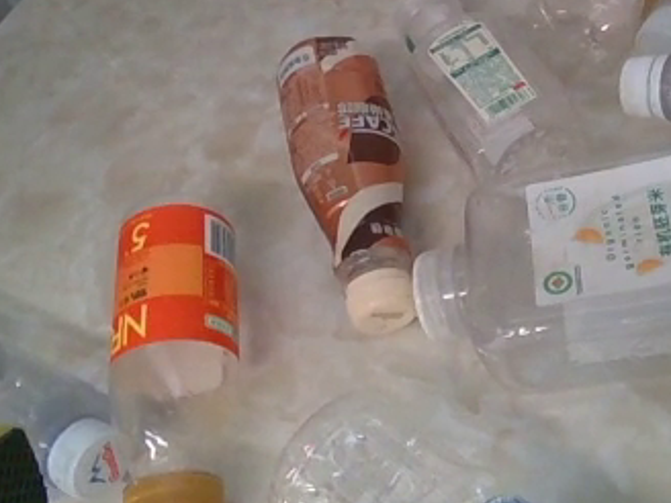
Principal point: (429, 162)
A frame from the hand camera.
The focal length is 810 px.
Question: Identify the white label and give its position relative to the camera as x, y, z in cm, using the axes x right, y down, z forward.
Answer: (8.5, 3.6, 30.2)

